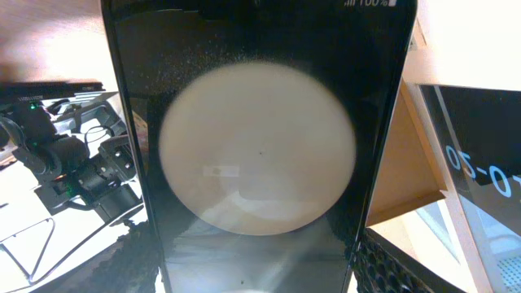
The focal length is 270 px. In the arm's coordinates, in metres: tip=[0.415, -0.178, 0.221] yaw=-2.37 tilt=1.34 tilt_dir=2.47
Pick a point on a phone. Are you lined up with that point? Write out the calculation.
Phone: pixel (260, 155)
Where the gripper would land, going straight down: (258, 240)
Gap right in the picture ≈ 0.017 m
Gap up in the picture ≈ 0.014 m
Picture right, in the arm's axes = (cos(yaw), sin(yaw)) = (cos(-2.37), sin(-2.37)) = (-0.717, -0.697)
Picture up, in the arm's axes = (-sin(yaw), cos(yaw)) = (0.697, -0.717)
Move = gap right × picture right + gap up × picture up = 0.017 × (-0.717, -0.697) + 0.014 × (0.697, -0.717) = (-0.002, -0.022) m
Target = tip + move = (0.415, -0.178) + (-0.002, -0.022) = (0.413, -0.200) m
Length of the move = √((-0.002)² + (-0.022)²) = 0.022 m
Lined up (within 0.02 m)? 0.022 ≥ 0.02, so no
